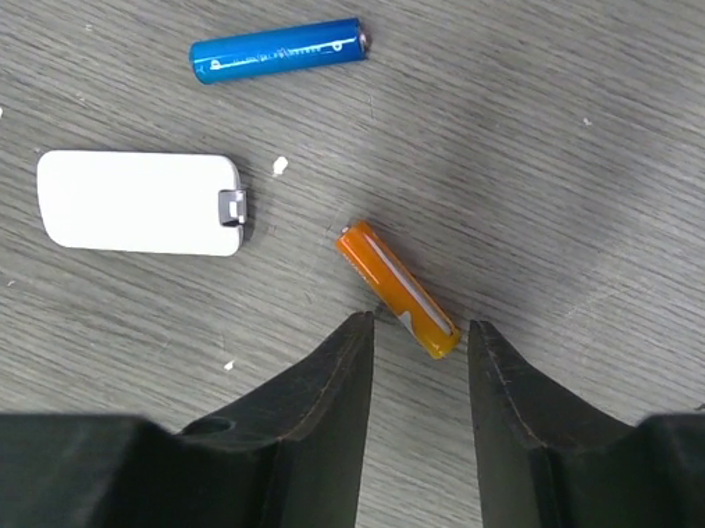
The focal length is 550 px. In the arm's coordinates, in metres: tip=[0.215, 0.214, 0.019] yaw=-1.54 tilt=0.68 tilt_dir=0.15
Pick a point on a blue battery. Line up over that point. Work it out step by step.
Blue battery: pixel (317, 45)
Spot straight below the gripper: (418, 329)
Offset right in the picture ≈ -0.024 m
Offset up in the picture ≈ 0.072 m
Picture right, in the arm's axes = (cos(yaw), sin(yaw)) = (cos(-1.54), sin(-1.54)) = (0.031, -1.000)
Picture up, in the arm's axes = (-sin(yaw), cos(yaw)) = (1.000, 0.031)
Move = offset right * picture right + offset up * picture up = -0.024 * (0.031, -1.000) + 0.072 * (1.000, 0.031) = (0.071, 0.026) m
Goal = tip + move = (0.215, 0.214) + (0.071, 0.026) = (0.286, 0.240) m
Distance to move = sqrt(0.071^2 + 0.026^2) = 0.076 m
Lined up before the move (within 0.02 m)? 0.076 >= 0.02, so no
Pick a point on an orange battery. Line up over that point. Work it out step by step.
Orange battery: pixel (360, 243)
Spot straight below the gripper: (418, 329)
Offset right in the picture ≈ -0.014 m
Offset up in the picture ≈ 0.023 m
Picture right, in the arm's axes = (cos(yaw), sin(yaw)) = (cos(-1.54), sin(-1.54)) = (0.031, -1.000)
Picture up, in the arm's axes = (-sin(yaw), cos(yaw)) = (1.000, 0.031)
Move = offset right * picture right + offset up * picture up = -0.014 * (0.031, -1.000) + 0.023 * (1.000, 0.031) = (0.023, 0.015) m
Goal = tip + move = (0.215, 0.214) + (0.023, 0.015) = (0.238, 0.229) m
Distance to move = sqrt(0.023^2 + 0.015^2) = 0.027 m
Lined up before the move (within 0.02 m)? 0.027 >= 0.02, so no
